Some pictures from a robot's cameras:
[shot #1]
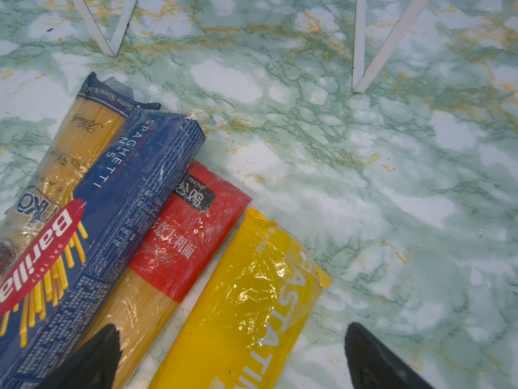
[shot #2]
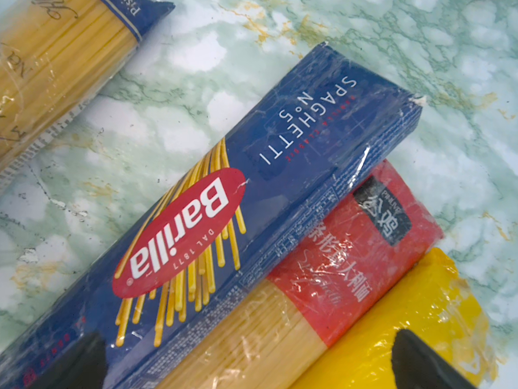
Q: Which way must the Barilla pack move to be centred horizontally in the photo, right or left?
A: right
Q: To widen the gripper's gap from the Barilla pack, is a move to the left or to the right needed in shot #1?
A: right
